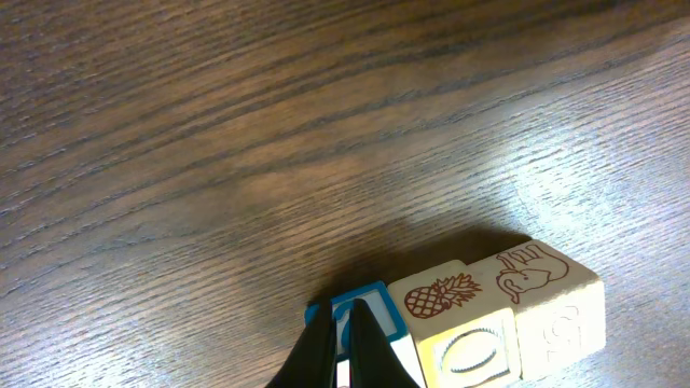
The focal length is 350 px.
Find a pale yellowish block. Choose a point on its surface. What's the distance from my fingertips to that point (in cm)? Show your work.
Where the fingertips would meet: at (341, 319), depth: about 9.5 cm
Pale yellowish block: at (458, 317), depth: about 10.4 cm
Forward = object depth - fingertip depth = 10.4 - 9.5 = 0.9 cm
Right of the fingertips: about 3.5 cm
Down from the fingertips: about 0.3 cm
Total distance = sqrt(forward^2 + right^2 + down^2) = sqrt(0.9^2 + 3.5^2 + 0.3^2) = 3.6 cm
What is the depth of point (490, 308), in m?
0.104
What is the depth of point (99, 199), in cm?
10.0
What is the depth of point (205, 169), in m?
0.103
